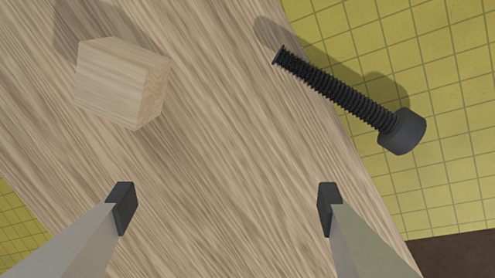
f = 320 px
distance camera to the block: 0.167 m.
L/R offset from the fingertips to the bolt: Right 0.077 m.
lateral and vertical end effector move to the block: Left 0.060 m and up 0.017 m.
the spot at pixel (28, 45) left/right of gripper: Left.
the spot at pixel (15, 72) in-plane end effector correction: Left 0.152 m and up 0.007 m.
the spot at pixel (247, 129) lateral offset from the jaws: Right 0.006 m.
